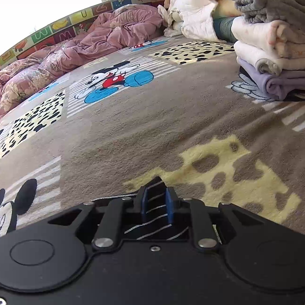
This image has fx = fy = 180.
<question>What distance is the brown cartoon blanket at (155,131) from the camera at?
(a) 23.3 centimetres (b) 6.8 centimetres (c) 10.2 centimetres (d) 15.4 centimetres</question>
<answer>(a) 23.3 centimetres</answer>
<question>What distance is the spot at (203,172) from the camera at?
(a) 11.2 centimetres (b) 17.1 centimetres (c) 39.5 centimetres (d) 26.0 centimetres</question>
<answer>(b) 17.1 centimetres</answer>
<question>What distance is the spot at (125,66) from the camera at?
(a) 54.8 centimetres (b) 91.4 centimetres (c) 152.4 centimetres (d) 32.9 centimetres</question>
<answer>(a) 54.8 centimetres</answer>
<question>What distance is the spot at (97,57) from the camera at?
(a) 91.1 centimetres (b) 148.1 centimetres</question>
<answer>(a) 91.1 centimetres</answer>
